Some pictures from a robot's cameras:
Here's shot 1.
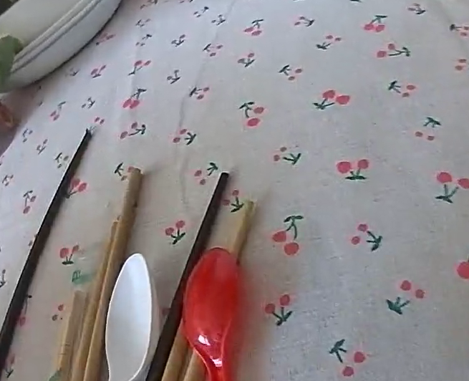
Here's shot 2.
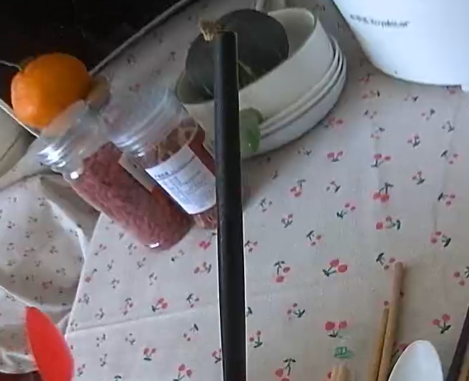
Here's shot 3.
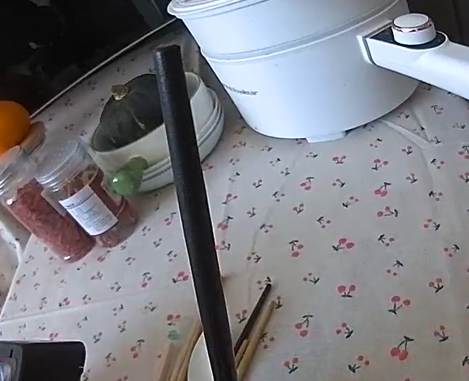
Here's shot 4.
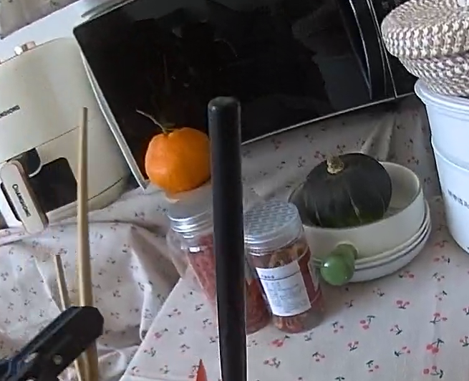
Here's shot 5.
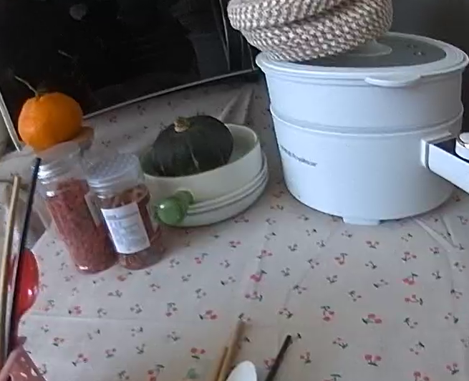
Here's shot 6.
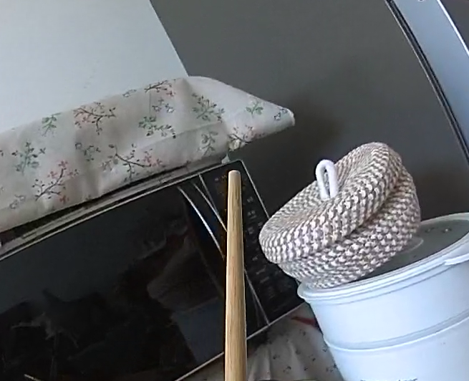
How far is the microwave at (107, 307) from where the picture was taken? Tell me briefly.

About 51.9 centimeters from the camera.

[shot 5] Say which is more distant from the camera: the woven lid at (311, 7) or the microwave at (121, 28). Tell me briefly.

The microwave, I'd say.

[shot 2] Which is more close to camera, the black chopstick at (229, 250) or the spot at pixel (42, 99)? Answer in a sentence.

The closer one is the black chopstick at (229, 250).

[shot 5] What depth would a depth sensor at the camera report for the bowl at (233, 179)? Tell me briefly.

Close to 49.7 centimeters.

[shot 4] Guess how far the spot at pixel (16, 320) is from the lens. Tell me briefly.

Depth: 66.0 centimeters.

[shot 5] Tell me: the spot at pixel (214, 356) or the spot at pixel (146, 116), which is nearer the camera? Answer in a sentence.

The spot at pixel (214, 356) is closest.

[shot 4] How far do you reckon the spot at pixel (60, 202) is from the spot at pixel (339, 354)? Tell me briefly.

Around 49.0 centimeters, point to point.

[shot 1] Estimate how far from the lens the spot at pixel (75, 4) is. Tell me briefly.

Somewhere near 30.7 centimeters.

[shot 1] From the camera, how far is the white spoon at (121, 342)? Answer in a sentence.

I'd say 17.1 centimeters.

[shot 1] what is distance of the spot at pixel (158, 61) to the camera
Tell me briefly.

Maybe 28.7 centimeters.

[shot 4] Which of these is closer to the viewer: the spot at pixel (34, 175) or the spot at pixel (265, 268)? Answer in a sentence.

It's the spot at pixel (265, 268).

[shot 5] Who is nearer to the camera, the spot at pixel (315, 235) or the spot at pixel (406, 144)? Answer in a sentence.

That would be the spot at pixel (406, 144).

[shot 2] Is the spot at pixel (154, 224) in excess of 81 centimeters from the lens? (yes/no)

no

